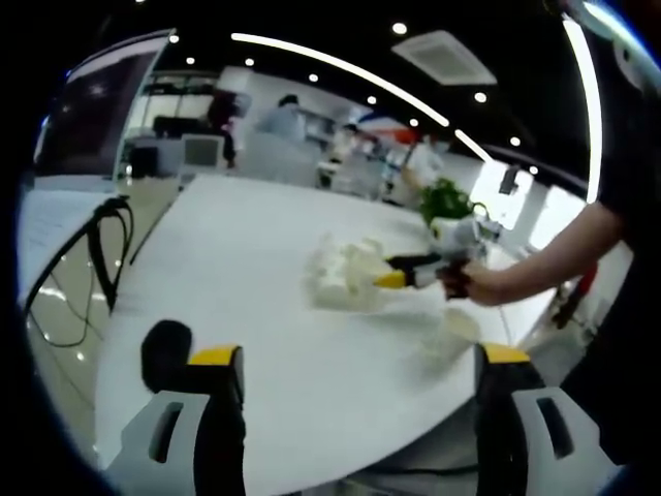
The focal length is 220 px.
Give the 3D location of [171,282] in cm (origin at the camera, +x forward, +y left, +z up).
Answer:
(26.7, 29.5, -4.7)

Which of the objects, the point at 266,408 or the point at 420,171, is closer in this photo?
the point at 266,408

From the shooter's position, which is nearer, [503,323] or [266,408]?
[266,408]

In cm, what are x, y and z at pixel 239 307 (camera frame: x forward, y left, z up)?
(29.3, 17.1, -8.1)

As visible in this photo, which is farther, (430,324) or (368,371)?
(430,324)

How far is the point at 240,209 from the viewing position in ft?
2.05

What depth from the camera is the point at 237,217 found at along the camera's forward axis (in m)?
0.56

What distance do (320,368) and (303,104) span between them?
5.46 meters

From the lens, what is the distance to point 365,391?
0.24 metres

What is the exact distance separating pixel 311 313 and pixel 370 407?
6.89 inches

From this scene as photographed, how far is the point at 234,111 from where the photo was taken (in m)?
2.14

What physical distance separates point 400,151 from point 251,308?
6.10 meters

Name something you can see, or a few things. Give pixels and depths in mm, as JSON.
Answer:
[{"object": "broad white table", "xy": [259, 311], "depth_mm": 303}]

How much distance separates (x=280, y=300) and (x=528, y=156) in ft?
18.92

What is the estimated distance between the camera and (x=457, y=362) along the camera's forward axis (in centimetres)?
32.6

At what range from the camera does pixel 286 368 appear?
0.770ft

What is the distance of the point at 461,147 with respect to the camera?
18.085ft

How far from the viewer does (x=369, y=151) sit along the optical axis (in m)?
4.93
